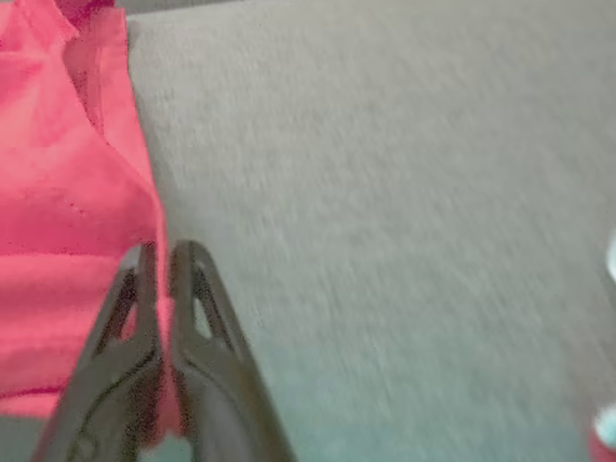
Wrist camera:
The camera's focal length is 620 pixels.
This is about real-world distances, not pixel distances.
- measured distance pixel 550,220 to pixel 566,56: 3.0 inches.
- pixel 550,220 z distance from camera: 6.9 inches.
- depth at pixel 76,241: 5.8 inches.
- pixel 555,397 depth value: 5.7 inches.
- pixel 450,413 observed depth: 5.5 inches.
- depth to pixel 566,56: 8.8 inches.
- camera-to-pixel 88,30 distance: 8.3 inches.
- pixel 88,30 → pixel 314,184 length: 4.1 inches.
